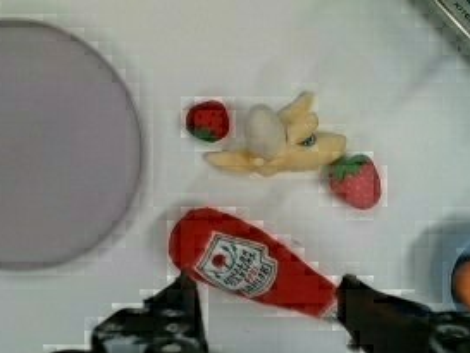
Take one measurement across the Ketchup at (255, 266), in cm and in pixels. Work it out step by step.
Actual span ~ 6.6 cm
Endpoints: (243, 297), (268, 235)
Span in pixels = sqrt((268 - 243)**2 + (297 - 235)**2) = 67 px
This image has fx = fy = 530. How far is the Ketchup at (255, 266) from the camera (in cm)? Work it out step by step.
Distance from the camera = focal length * actual span / span in pixels = 530 * 6.6 / 67 = 52.2 cm
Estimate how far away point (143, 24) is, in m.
0.55
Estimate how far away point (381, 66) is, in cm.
55.6
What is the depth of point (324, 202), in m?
0.55
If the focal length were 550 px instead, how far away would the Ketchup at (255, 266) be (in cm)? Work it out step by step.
Distance from the camera = focal length * actual span / span in pixels = 550 * 6.6 / 67 = 54.2 cm
